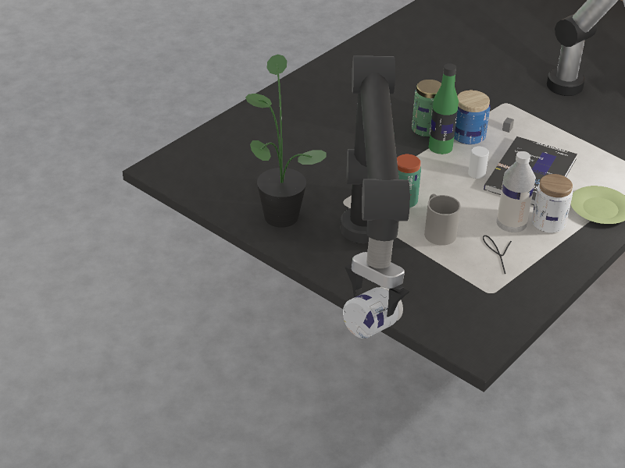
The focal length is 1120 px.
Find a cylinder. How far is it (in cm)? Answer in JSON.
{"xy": [478, 162], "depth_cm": 266.1}
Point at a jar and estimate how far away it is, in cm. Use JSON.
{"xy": [369, 313], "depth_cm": 210.3}
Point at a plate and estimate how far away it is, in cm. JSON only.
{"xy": [599, 204], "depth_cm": 261.7}
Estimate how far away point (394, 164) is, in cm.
208.2
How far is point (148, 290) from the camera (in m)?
3.574
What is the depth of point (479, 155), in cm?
265.0
